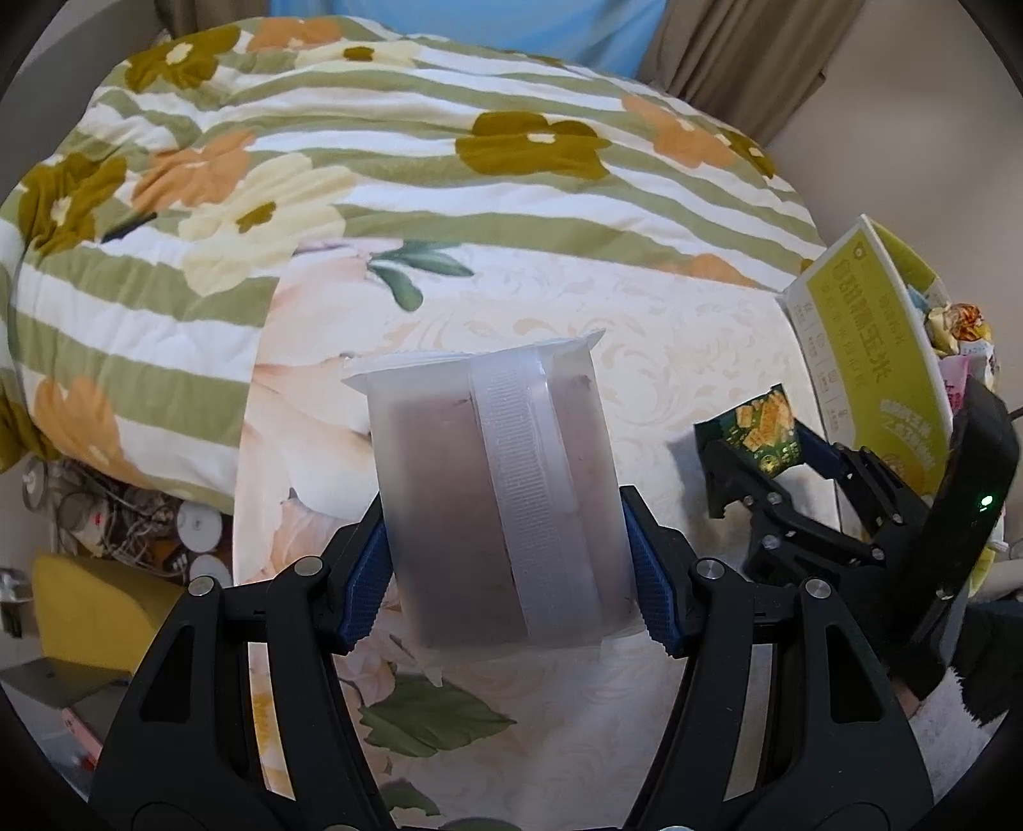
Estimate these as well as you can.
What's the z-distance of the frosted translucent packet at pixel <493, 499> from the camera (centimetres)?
approximately 9.3 cm
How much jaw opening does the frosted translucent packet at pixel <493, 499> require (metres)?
approximately 0.061 m
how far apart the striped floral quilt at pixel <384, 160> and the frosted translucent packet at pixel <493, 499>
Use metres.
approximately 0.584 m
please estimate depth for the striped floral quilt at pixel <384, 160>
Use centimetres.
approximately 50.0 cm
